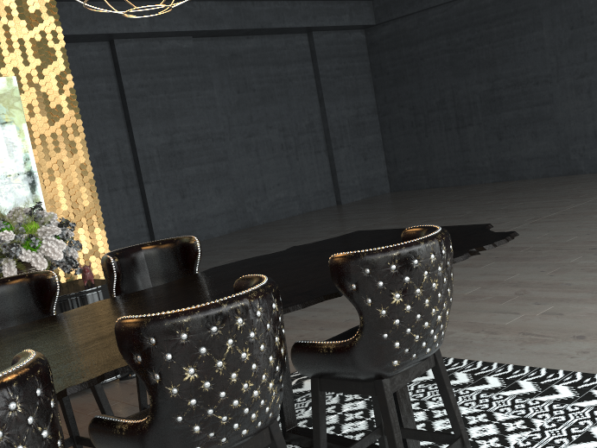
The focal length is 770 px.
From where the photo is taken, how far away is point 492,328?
518cm

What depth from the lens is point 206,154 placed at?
14821mm

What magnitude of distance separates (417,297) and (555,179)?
12902 mm

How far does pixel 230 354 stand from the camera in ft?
6.46

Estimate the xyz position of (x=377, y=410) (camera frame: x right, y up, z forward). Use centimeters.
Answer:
(31, -73, 298)

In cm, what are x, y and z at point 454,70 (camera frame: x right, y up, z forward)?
(330, 324, 1615)

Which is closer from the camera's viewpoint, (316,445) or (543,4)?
(316,445)

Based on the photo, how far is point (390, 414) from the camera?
8.10 feet

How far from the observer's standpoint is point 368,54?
17861mm

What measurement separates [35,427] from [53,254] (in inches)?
141

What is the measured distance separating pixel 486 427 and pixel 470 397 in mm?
427

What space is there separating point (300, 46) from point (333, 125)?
185cm

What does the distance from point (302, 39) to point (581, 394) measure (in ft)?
46.0

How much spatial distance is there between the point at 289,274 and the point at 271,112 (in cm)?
1316

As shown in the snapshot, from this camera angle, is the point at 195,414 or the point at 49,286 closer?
the point at 195,414

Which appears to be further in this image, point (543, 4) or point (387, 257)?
point (543, 4)

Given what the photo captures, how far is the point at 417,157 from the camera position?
17.4 meters

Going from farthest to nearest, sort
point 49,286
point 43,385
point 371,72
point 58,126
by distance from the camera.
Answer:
point 371,72, point 58,126, point 49,286, point 43,385

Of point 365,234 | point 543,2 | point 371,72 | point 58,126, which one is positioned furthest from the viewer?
point 371,72

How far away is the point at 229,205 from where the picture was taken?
50.3 ft

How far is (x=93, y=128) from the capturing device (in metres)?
13.5

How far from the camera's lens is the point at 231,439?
2051 mm

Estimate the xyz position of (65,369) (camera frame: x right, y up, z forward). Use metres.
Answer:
(-0.68, -0.43, 2.27)
